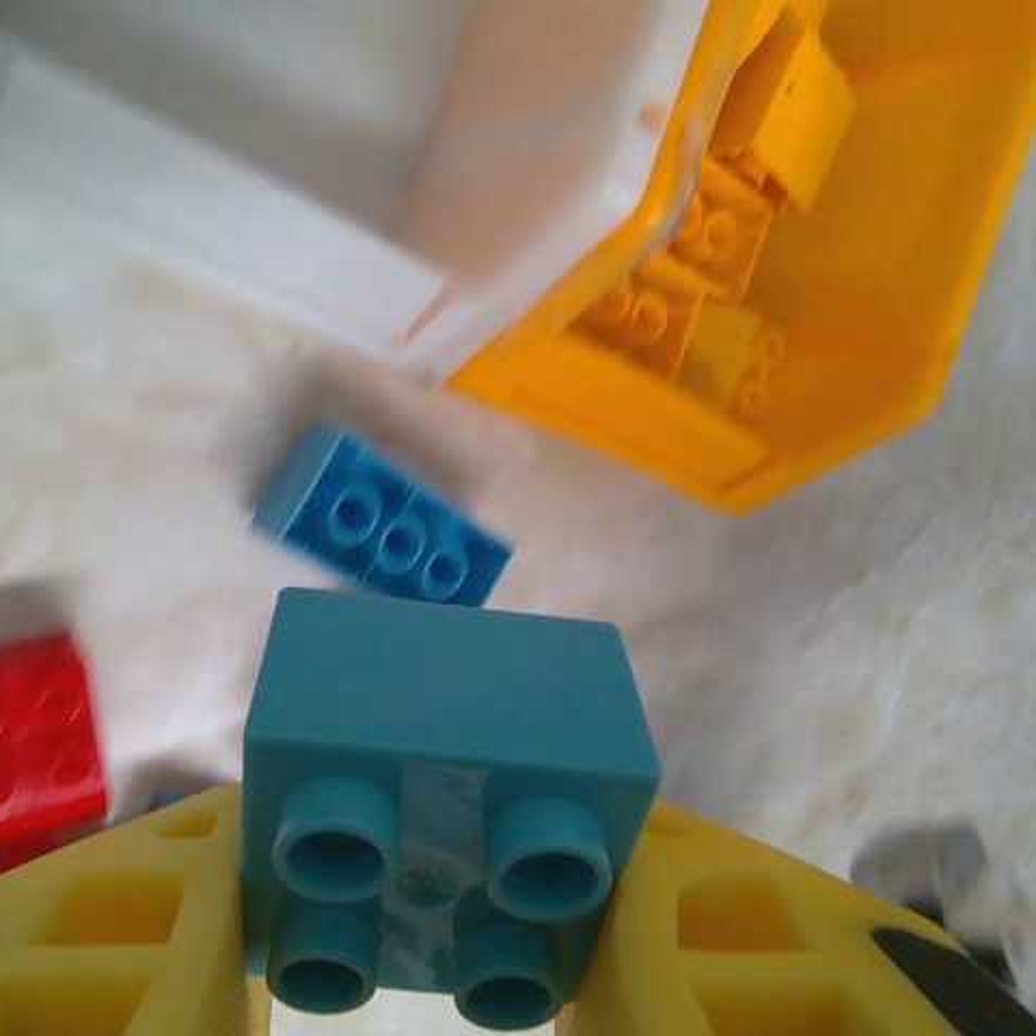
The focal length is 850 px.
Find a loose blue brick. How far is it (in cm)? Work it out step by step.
Position in the image: (383, 519)
Edge pixels: (280, 466), (491, 587)
Apparent size = √((491 - 280)² + (587 - 466)²) = 243 px
True size ≈ 6.6 cm
Depth = focal length × true size / apparent size = 850 × 6.6 / 243 = 23.1 cm
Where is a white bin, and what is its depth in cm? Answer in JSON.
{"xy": [275, 238], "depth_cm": 16.9}
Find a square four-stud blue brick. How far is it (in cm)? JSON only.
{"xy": [447, 724], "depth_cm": 6.6}
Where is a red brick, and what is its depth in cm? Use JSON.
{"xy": [16, 737], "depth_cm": 18.1}
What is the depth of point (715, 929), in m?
0.070
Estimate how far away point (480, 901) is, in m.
0.072
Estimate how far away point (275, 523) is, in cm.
20.5
